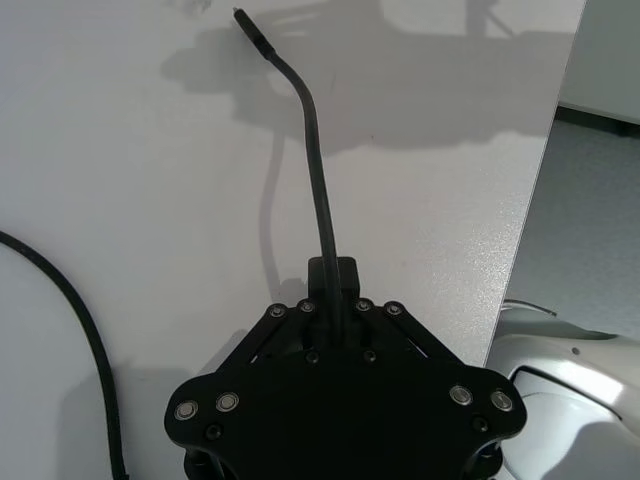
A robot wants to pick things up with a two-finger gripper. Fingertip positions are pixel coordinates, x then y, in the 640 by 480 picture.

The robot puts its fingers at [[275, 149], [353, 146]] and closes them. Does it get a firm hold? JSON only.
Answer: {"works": true}

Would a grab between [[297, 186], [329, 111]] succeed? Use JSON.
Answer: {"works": false, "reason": "slips"}

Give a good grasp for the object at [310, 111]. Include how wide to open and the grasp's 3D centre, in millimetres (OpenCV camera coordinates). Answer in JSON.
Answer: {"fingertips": [[269, 154], [357, 141]], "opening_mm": 43, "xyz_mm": [-3, -47, 191]}

